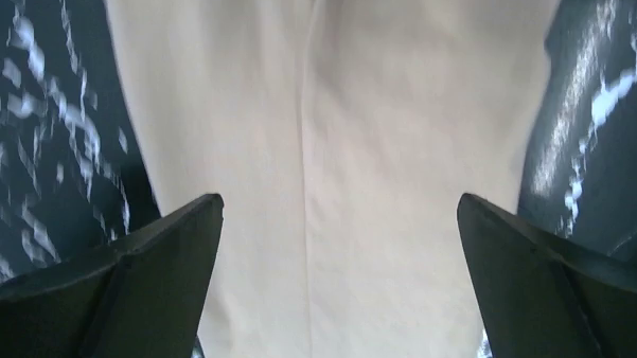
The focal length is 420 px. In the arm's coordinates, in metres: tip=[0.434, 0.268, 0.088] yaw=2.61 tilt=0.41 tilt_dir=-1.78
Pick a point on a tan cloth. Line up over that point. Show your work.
Tan cloth: at (340, 108)
Where the gripper would land: (358, 121)
Offset right in the image ≈ -0.009 m
Offset up in the image ≈ 0.007 m
Image right, in the arm's axes = (cos(yaw), sin(yaw)) = (cos(2.61), sin(2.61)) = (-0.862, 0.507)
Image up, in the arm's axes = (-sin(yaw), cos(yaw)) = (-0.507, -0.862)
Move = offset right · image right + offset up · image up = -0.009 · (-0.862, 0.507) + 0.007 · (-0.507, -0.862) = (0.004, -0.011) m
Target = tip + move = (0.434, 0.268) + (0.004, -0.011) = (0.438, 0.257) m
Distance to move = √(0.004² + (-0.011)²) = 0.012 m
Lined up before moving (within 0.02 m)? 0.012 < 0.02, so yes
